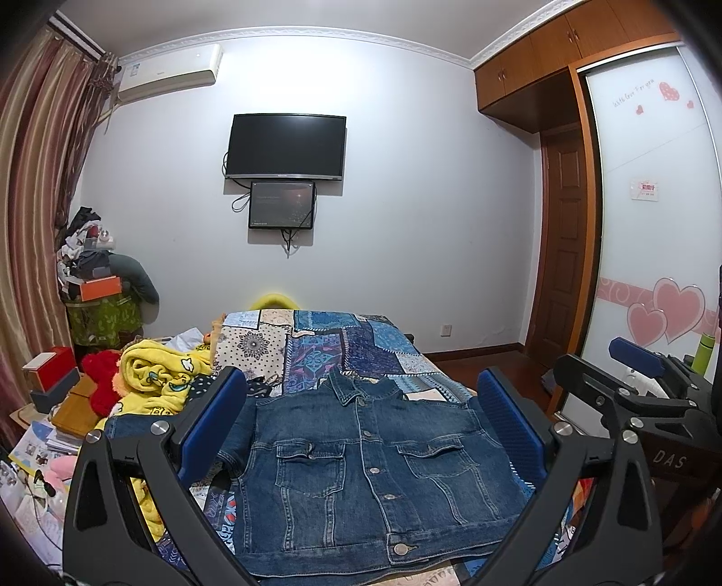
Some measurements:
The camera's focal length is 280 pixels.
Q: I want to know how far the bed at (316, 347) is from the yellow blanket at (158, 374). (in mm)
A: 507 mm
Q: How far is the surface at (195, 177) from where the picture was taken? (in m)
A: 1.432 m
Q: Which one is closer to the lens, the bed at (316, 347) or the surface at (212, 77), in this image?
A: the bed at (316, 347)
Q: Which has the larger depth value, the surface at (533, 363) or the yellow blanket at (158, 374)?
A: the surface at (533, 363)
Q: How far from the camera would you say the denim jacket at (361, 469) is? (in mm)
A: 401 mm
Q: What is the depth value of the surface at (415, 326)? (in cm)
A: 201.0 cm
